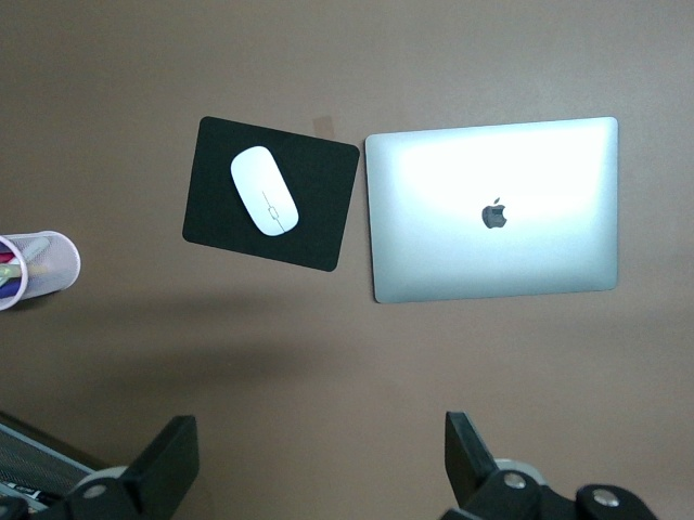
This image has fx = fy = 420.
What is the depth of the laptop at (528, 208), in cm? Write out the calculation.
True span ≈ 30.3 cm
Opposite edges: (370, 219), (617, 202)
Span in the image = √((617 − 370)² + (219 − 202)²) = 248 px
Depth = focal length × true span / span in the image = 420 × 30.3 / 248 = 51.3 cm
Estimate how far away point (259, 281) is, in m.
0.550
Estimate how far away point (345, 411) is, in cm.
56.6
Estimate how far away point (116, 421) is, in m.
0.586
